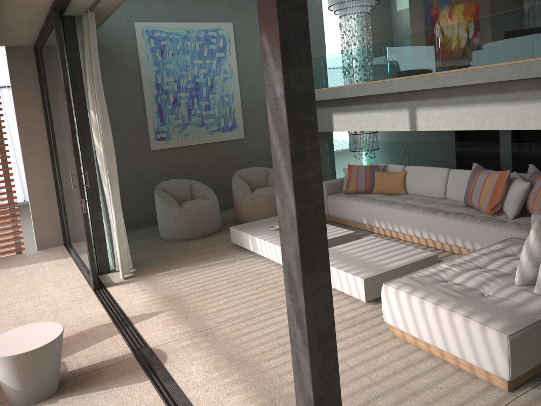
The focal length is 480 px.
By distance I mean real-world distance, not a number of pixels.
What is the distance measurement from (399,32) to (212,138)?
190 inches

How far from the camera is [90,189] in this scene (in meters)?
5.43

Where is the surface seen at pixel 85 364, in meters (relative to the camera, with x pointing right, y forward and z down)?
(-1.38, 3.66, 1.19)

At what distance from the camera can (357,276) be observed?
13.4ft

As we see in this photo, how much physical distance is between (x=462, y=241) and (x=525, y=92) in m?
1.89

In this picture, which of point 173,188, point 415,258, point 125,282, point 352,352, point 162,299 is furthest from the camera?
point 173,188

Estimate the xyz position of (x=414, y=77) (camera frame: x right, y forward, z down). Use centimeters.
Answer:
(191, 620, -167)

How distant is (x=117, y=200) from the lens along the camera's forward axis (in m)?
5.30

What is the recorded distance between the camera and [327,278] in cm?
170

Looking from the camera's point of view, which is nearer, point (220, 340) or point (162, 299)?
point (220, 340)

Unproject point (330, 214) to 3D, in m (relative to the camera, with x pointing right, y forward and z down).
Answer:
(0.86, 6.88, 0.16)

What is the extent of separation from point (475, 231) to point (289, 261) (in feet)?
12.1

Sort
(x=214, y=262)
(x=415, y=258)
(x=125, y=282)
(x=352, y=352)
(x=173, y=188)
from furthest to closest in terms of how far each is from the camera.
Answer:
(x=173, y=188) → (x=214, y=262) → (x=125, y=282) → (x=415, y=258) → (x=352, y=352)

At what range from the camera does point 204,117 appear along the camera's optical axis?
26.6ft

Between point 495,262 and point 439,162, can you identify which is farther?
point 439,162

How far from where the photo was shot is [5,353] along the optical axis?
307cm

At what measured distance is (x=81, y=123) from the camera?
17.3ft

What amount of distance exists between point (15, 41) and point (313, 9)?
5320 millimetres

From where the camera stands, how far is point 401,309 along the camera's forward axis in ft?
11.0

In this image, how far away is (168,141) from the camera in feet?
25.7

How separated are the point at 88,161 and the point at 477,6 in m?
9.42

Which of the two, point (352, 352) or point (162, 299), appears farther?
point (162, 299)

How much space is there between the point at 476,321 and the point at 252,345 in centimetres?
159
